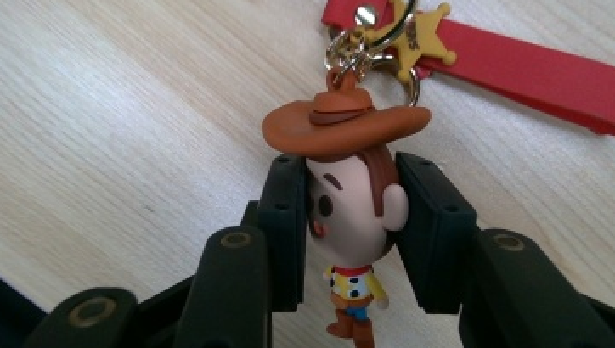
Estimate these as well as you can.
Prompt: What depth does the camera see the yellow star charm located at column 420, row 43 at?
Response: 11.4 centimetres

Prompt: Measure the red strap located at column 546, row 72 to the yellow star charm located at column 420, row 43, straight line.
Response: 4.0 centimetres

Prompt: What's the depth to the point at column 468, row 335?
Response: 7.4 centimetres

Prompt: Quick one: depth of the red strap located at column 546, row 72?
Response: 11.2 centimetres

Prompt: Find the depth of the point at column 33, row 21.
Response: 12.6 centimetres

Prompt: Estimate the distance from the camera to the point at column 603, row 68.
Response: 10.9 centimetres

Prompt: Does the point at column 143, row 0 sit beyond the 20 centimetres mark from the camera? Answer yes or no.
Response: no

